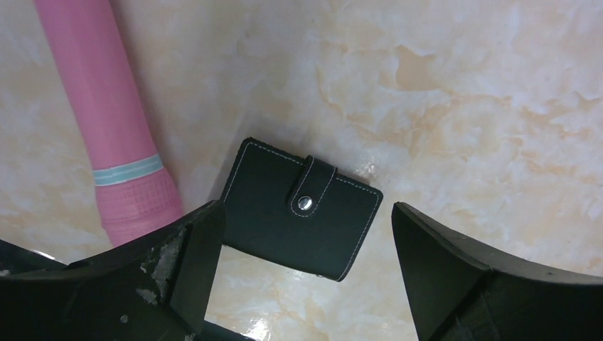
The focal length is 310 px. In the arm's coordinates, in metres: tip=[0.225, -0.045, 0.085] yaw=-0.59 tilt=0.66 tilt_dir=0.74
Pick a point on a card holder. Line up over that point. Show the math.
Card holder: at (302, 209)
Where the gripper would land: (291, 181)
Error right in the image ≈ 0.007 m
Error up in the image ≈ -0.019 m
Image right, in the arm's axes = (cos(yaw), sin(yaw)) = (cos(-0.59), sin(-0.59)) = (0.831, -0.556)
Image up, in the arm's axes = (-sin(yaw), cos(yaw)) = (0.556, 0.831)
Move = error right × image right + error up × image up = 0.007 × (0.831, -0.556) + (-0.019) × (0.556, 0.831) = (-0.005, -0.020) m
Target = tip + move = (0.225, -0.045) + (-0.005, -0.020) = (0.220, -0.065) m
Length of the move = √((-0.005)² + (-0.020)²) = 0.021 m
Lined up before the move (within 0.02 m)? 0.021 ≥ 0.02, so no
